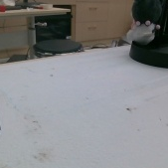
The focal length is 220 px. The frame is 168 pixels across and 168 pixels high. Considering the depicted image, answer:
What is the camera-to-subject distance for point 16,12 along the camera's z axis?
1.413 metres

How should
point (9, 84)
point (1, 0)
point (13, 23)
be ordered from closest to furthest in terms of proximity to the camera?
1. point (9, 84)
2. point (1, 0)
3. point (13, 23)

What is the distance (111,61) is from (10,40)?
170.3 centimetres

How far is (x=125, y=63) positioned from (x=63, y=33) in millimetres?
2559

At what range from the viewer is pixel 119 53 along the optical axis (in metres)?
0.518

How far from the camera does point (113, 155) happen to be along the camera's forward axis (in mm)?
196

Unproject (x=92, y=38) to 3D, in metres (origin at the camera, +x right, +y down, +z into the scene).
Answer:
(0.126, -0.650, 3.061)

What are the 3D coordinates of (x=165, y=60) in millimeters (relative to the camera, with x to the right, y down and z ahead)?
(159, -47, 424)

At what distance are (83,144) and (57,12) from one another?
1.574m

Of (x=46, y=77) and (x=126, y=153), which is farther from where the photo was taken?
(x=46, y=77)

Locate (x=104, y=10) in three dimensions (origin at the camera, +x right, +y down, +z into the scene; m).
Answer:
(0.275, -1.022, 2.980)

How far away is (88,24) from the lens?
2.943 meters

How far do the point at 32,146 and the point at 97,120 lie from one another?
8.0cm

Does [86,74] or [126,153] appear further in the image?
[86,74]

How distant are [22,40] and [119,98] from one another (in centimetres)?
191.7

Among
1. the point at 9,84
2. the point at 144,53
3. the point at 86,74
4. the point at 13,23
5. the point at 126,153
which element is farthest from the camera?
the point at 13,23

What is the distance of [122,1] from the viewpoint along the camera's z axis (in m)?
3.096

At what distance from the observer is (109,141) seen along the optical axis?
0.700 ft

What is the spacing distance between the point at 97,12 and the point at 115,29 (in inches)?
16.74

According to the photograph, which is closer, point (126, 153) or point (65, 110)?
point (126, 153)

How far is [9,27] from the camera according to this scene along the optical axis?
2037 mm

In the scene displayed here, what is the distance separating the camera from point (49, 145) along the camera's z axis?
0.205 metres

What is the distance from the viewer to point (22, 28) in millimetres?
2056
